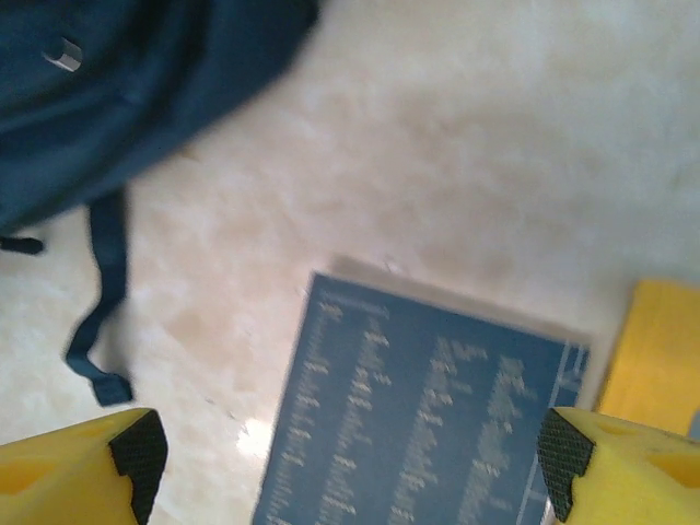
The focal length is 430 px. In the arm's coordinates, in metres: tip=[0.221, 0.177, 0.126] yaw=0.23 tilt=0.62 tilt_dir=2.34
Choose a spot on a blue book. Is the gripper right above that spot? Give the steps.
Blue book: pixel (417, 401)
Where the gripper would land: (435, 360)
Offset right in the picture ≈ -0.008 m
Offset up in the picture ≈ -0.019 m
Picture right, in the arm's axes = (cos(yaw), sin(yaw)) = (cos(0.23), sin(0.23)) = (0.974, 0.228)
Picture up, in the arm's axes = (-sin(yaw), cos(yaw)) = (-0.228, 0.974)
Move = offset right × picture right + offset up × picture up = -0.008 × (0.974, 0.228) + (-0.019) × (-0.228, 0.974) = (-0.003, -0.020) m
Goal = tip + move = (0.221, 0.177) + (-0.003, -0.020) = (0.218, 0.157) m
Distance to move = √((-0.003)² + (-0.020)²) = 0.02022 m
Lined up (within 0.02 m)? 0.02022 ≥ 0.02, so no
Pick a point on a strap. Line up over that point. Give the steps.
Strap: pixel (113, 388)
Where the gripper would land: (435, 360)
Offset right in the picture ≈ -0.198 m
Offset up in the picture ≈ -0.026 m
Picture right, in the arm's axes = (cos(yaw), sin(yaw)) = (cos(0.23), sin(0.23)) = (0.974, 0.228)
Picture up, in the arm's axes = (-sin(yaw), cos(yaw)) = (-0.228, 0.974)
Move = offset right × picture right + offset up × picture up = -0.198 × (0.974, 0.228) + (-0.026) × (-0.228, 0.974) = (-0.187, -0.070) m
Goal = tip + move = (0.221, 0.177) + (-0.187, -0.070) = (0.034, 0.107) m
Distance to move = √((-0.187)² + (-0.070)²) = 0.200 m
Lined up to begin with (within 0.02 m)? 0.200 ≥ 0.02, so no
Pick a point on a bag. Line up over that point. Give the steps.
Bag: pixel (111, 82)
Where the gripper would land: (435, 360)
Offset right in the picture ≈ -0.142 m
Offset up in the picture ≈ 0.133 m
Picture right, in the arm's axes = (cos(yaw), sin(yaw)) = (cos(0.23), sin(0.23)) = (0.974, 0.228)
Picture up, in the arm's axes = (-sin(yaw), cos(yaw)) = (-0.228, 0.974)
Move = offset right × picture right + offset up × picture up = -0.142 × (0.974, 0.228) + 0.133 × (-0.228, 0.974) = (-0.169, 0.097) m
Goal = tip + move = (0.221, 0.177) + (-0.169, 0.097) = (0.052, 0.274) m
Distance to move = √((-0.169)² + 0.097²) = 0.195 m
Lined up to begin with (within 0.02 m)? 0.195 ≥ 0.02, so no
